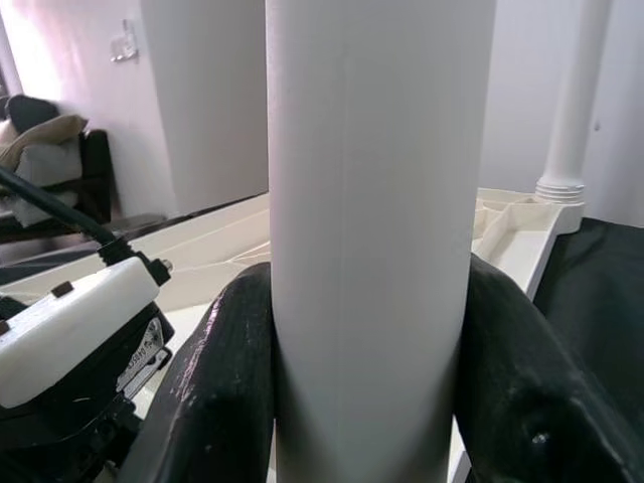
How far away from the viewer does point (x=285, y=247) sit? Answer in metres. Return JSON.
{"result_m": 0.064}
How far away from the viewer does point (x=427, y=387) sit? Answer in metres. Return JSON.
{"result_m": 0.065}
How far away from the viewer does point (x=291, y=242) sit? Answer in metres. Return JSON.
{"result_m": 0.063}
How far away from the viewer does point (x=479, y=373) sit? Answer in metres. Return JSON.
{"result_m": 0.063}
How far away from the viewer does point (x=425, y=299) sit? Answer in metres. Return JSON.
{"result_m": 0.061}
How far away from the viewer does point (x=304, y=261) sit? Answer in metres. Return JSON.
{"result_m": 0.062}
